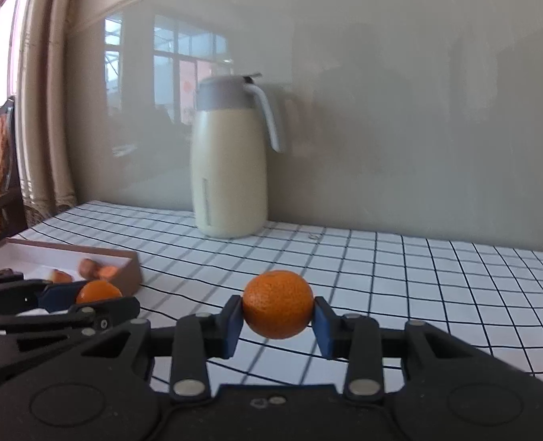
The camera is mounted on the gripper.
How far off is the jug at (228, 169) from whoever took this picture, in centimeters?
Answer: The depth is 47.0cm.
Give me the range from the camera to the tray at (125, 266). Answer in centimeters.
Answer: Roughly 33.1cm from the viewpoint.
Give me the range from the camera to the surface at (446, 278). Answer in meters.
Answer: It's roughly 0.365m from the lens.
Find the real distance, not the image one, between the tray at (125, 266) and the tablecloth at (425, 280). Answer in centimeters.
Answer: Close to 39.2cm.
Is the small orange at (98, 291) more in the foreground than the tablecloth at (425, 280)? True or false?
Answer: true
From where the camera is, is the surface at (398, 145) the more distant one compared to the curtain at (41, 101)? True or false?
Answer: false
